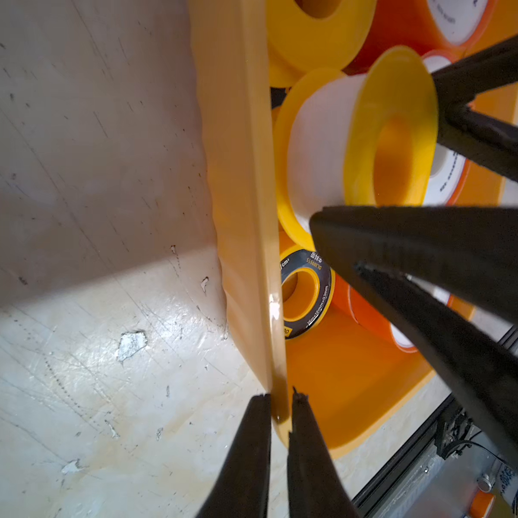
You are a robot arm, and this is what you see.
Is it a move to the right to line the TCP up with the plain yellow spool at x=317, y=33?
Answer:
yes
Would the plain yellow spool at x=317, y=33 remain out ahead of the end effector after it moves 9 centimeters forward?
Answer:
no
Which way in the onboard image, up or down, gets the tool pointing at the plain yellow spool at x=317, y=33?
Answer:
up
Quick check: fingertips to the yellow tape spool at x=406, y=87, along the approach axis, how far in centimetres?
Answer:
around 2.9 centimeters
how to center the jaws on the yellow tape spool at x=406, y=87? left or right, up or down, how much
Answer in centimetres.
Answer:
3.7 centimeters right / 8.9 centimeters up
